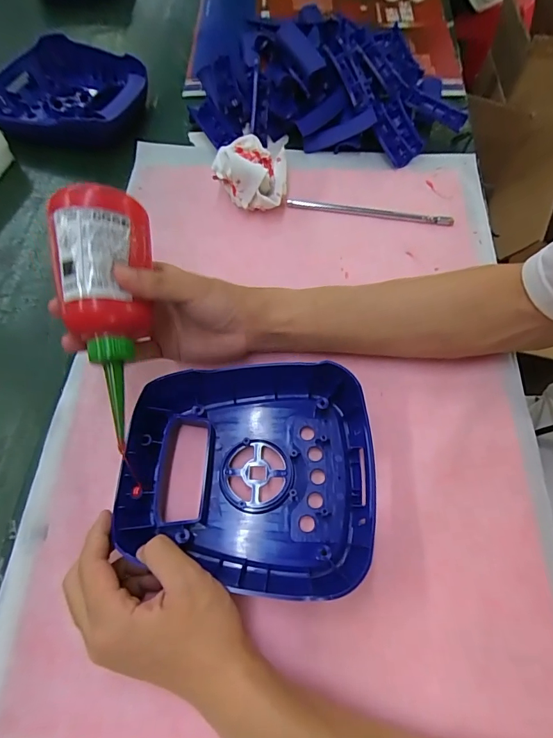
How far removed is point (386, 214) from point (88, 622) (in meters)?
0.445

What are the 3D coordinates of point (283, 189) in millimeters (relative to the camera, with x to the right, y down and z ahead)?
(8, -188, 442)

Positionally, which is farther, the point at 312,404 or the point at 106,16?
the point at 106,16

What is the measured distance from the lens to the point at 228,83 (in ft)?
1.619

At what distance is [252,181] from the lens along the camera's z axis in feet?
1.368

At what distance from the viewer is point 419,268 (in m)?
0.427

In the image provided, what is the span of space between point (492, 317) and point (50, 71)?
25.14 inches

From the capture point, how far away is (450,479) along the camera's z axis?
0.309m

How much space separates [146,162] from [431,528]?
483 mm

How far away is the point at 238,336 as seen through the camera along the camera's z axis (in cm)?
33.1

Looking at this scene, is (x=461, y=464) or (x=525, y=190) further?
(x=525, y=190)

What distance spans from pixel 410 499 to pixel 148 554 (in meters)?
0.192

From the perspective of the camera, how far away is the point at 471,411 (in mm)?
339

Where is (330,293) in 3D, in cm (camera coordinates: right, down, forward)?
(4.6, -6.2, 34.9)

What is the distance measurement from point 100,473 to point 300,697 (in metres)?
0.211

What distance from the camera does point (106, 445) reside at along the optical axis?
33.0 cm

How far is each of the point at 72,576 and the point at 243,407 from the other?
169mm

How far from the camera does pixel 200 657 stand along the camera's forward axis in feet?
0.700

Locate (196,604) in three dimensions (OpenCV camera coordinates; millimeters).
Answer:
(-45, 135, 221)

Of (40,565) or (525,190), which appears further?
(525,190)

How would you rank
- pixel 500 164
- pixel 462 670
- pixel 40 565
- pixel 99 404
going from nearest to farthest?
pixel 462 670
pixel 40 565
pixel 99 404
pixel 500 164

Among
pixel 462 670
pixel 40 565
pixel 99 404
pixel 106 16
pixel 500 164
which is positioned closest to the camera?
pixel 462 670

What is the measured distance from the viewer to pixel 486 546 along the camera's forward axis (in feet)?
0.927
